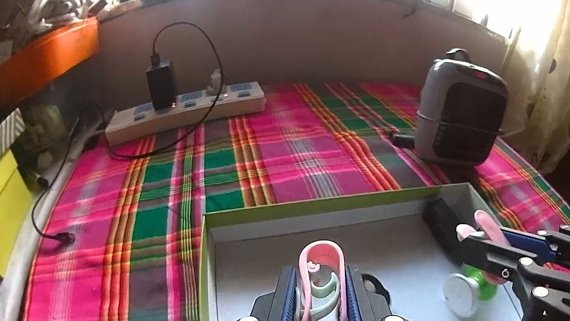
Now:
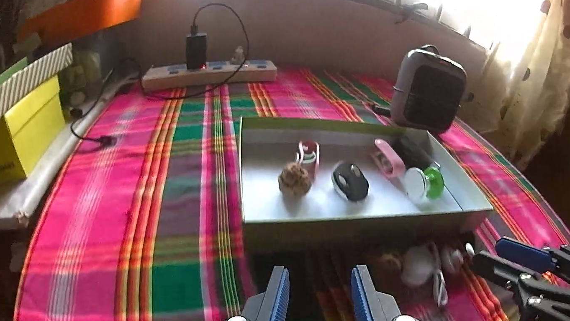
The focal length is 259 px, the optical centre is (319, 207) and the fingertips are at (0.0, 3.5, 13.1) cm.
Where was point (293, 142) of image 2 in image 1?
[287, 235]
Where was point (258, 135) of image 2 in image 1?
[235, 232]
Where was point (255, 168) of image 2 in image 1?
[234, 292]
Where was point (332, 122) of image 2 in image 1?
[340, 200]
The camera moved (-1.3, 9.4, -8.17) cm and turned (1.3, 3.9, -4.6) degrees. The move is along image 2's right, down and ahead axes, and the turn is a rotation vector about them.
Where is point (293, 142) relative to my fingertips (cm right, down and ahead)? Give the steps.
Match in image 1: (287, 235)
Lens distortion: small
Without the rotation = (287, 235) rotated by (-1.3, -3.9, 4.6) degrees = (266, 238)
Parallax in y = 238 - 142 = 96 px
Pixels from centre = 238 - 207 = 31 px
Depth = (focal length * move down - pixels from centre * move ahead) / parallax = (259 * 9.4 - 31 * (-8.17)) / 96 = (2434.6 - (-253.27)) / 96 = 2687.87 / 96 = 28.0 cm
Right of the camera ≈ -2.9 cm
Down from the camera ≈ -7.2 cm
Offset = (right, down, depth) - fingertips = (-2.9, -7.2, 28.0) - (0.0, 3.5, 13.1) = (-2.9, -10.7, 14.9) cm
Between the fingers? no
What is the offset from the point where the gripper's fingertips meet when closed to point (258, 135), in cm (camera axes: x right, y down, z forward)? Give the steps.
Match in image 1: (235, 232)
Lens distortion: small
Without the rotation = (235, 232) rotated by (-1.3, -3.9, 4.6) degrees = (213, 231)
Parallax in y = 231 - 135 = 96 px
Pixels from centre = 231 - 207 = 24 px
Depth = (focal length * move down - pixels from centre * move ahead) / parallax = (259 * 9.4 - 24 * (-8.17)) / 96 = (2434.6 - (-196.08)) / 96 = 2630.68 / 96 = 27.4 cm
Right of the camera ≈ -6.8 cm
Down from the camera ≈ -8.0 cm
Offset = (right, down, depth) - fingertips = (-6.8, -8.0, 27.4) - (0.0, 3.5, 13.1) = (-6.8, -11.5, 14.3) cm
Between the fingers? no
